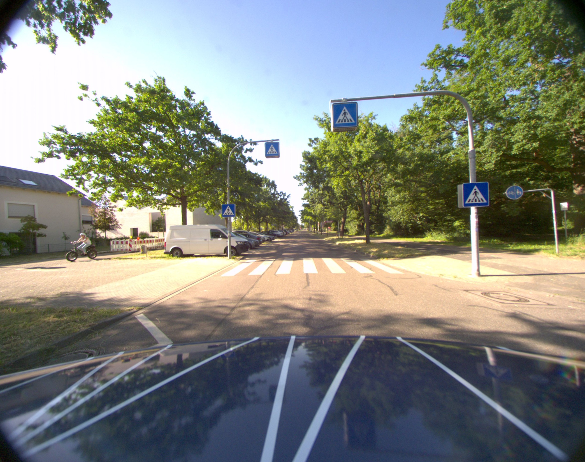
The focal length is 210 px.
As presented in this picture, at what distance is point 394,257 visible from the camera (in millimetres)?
11135

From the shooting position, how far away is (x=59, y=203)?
23.9 meters

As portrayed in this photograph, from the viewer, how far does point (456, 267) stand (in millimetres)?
8357

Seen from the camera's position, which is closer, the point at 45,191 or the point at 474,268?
the point at 474,268

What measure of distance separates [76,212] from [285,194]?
46.0 m

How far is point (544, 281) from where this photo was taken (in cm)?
601

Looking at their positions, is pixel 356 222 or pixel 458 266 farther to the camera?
pixel 356 222

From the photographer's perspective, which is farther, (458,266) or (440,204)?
(440,204)

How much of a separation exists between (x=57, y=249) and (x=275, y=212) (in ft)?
118

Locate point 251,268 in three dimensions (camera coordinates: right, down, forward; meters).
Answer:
(-1.94, 1.60, 9.43)

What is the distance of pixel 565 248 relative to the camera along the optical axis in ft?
33.8

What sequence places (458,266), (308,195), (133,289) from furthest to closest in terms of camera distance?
(308,195) → (458,266) → (133,289)

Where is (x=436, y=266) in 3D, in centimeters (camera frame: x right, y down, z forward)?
(612, 142, 882)

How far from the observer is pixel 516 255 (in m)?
9.86

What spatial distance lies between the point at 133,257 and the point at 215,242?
6193mm

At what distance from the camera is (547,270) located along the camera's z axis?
708 cm

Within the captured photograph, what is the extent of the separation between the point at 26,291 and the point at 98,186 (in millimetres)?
11847

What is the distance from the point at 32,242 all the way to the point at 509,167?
46053mm

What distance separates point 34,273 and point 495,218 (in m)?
30.0

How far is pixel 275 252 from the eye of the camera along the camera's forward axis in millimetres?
15860

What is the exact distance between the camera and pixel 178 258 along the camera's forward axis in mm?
12764

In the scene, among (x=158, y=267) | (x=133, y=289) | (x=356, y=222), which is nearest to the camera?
(x=133, y=289)

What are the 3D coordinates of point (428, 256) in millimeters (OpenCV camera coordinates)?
(7175, 1222, 10936)
